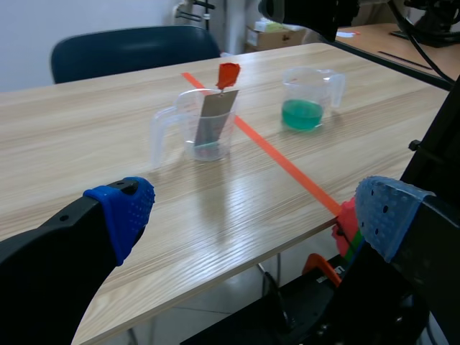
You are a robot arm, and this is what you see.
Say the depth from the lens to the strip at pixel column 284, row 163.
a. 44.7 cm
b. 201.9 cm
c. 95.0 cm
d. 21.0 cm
a
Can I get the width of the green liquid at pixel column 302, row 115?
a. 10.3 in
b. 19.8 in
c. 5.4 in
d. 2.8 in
d
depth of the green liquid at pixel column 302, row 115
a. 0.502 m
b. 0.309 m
a
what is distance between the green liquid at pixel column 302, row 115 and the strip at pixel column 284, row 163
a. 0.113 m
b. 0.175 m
a
